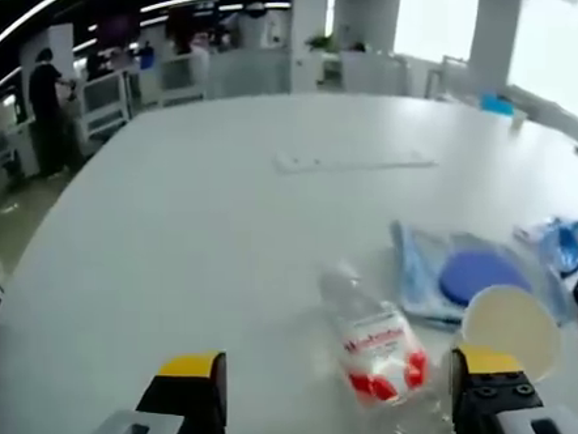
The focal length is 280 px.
Q: Between the white table seen at <187, 228> and the blue disc seen at <475, 273>, which is at greater depth?
A: the white table
Q: Between the thin white strip seen at <351, 158> and the white paper cup seen at <514, 330>, which is at greater depth?
A: the thin white strip
Q: Between the spot at <234, 194> and the spot at <137, 357>, which is at greater depth?
A: the spot at <234, 194>
Q: Between the spot at <511, 130> and the spot at <283, 245>, which is at greater depth?
A: the spot at <511, 130>
Q: Between the spot at <463, 370> and the spot at <411, 34>, which is at greater depth?
A: the spot at <411, 34>
